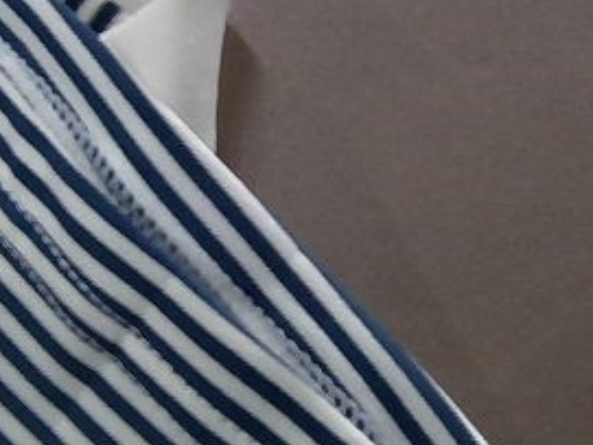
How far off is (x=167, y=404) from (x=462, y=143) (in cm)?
7.3

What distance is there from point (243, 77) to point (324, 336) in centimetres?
5.6

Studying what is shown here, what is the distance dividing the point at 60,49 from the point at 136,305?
0.049 metres

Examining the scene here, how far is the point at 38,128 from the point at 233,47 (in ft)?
0.139

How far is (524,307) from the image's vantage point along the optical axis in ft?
0.597

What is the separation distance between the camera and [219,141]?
7.54 inches

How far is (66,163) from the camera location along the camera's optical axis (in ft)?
0.578

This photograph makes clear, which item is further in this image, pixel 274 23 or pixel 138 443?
pixel 274 23

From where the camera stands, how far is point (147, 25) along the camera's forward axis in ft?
0.608

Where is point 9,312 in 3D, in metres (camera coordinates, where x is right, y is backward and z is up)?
(-0.049, -0.170, -0.015)

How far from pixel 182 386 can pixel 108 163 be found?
4.1 centimetres

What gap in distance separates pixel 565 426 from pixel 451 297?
1.14 inches

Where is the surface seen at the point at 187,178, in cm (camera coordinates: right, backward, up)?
(-1.9, -17.3, 0.7)

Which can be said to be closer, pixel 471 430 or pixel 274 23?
pixel 471 430

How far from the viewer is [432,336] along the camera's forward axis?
18.0 centimetres

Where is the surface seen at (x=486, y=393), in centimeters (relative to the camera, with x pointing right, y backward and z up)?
(3.3, -17.7, -3.0)

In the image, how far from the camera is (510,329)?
18.1 cm

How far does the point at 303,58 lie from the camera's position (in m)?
0.197

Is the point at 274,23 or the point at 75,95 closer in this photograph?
the point at 75,95

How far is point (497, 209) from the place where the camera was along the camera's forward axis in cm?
18.7

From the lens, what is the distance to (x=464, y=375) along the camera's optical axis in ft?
0.584
